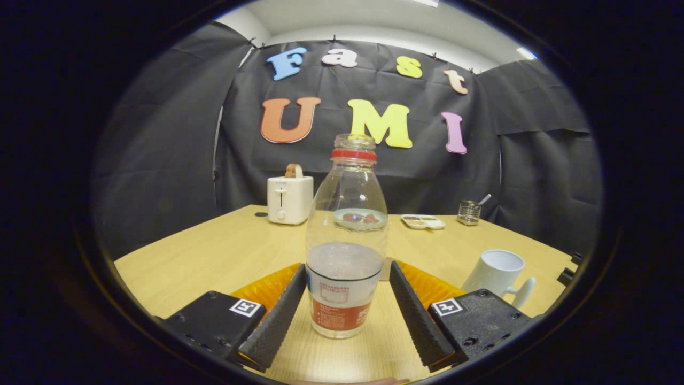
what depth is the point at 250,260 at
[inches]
approximately 10.7 inches
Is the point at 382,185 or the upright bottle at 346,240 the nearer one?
the upright bottle at 346,240
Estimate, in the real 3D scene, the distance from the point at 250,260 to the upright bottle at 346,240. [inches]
approximately 10.4 inches
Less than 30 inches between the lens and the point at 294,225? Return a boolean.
true
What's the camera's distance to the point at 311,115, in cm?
approximately 75.5 centimeters
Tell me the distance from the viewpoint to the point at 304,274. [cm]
approximately 13.3 centimeters
